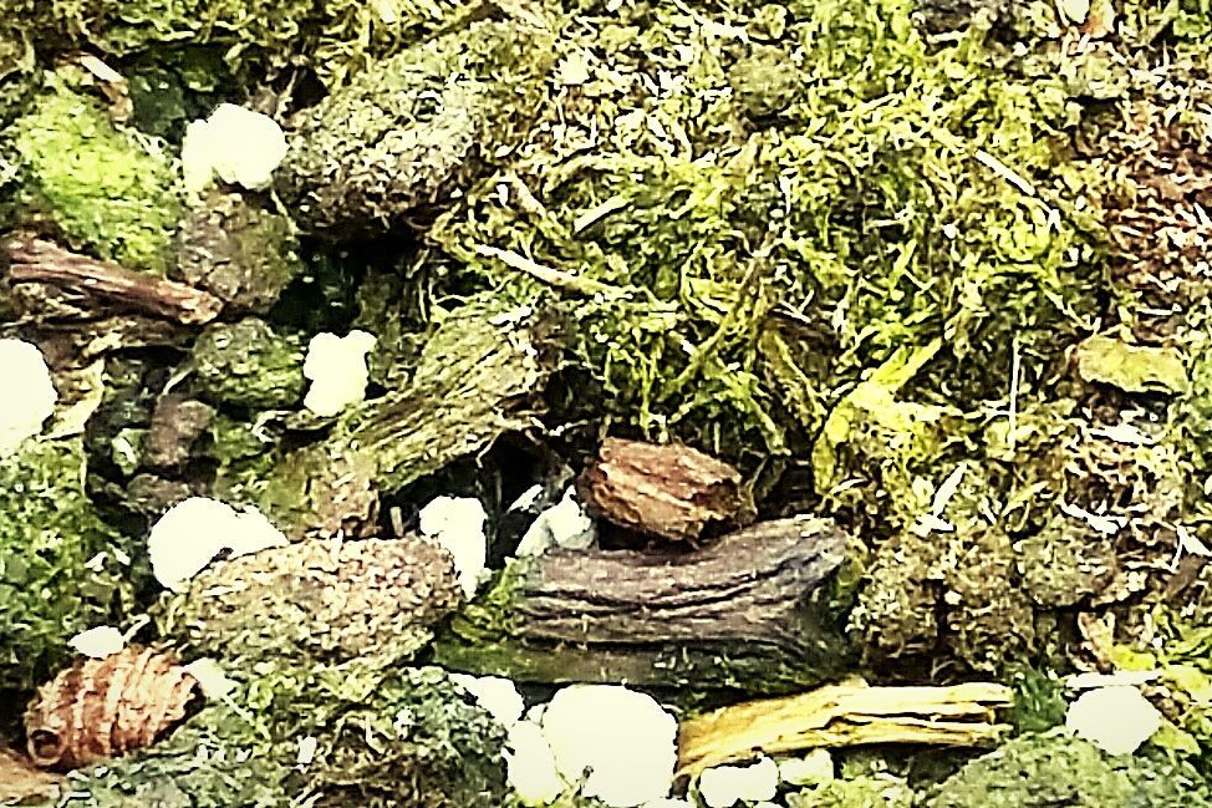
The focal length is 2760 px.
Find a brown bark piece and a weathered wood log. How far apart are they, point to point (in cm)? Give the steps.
Brown bark piece: pixel (844, 722), depth ≈ 16.7 cm
Weathered wood log: pixel (673, 614), depth ≈ 16.8 cm
Difference in the image plane ≈ 1.2 cm
Depth difference = 16.8 − 16.7 = 0.1 cm
Straight-line distance = √(difference in the image plane² + depth difference²) = √(1.2² + 0.1²) = 1.2 cm
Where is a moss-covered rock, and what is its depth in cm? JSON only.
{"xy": [11, 577], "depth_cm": 16.5}
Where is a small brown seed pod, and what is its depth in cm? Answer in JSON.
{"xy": [106, 707], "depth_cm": 16.4}
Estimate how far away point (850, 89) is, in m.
0.175
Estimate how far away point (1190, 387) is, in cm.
17.1
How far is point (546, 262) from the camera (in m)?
0.172
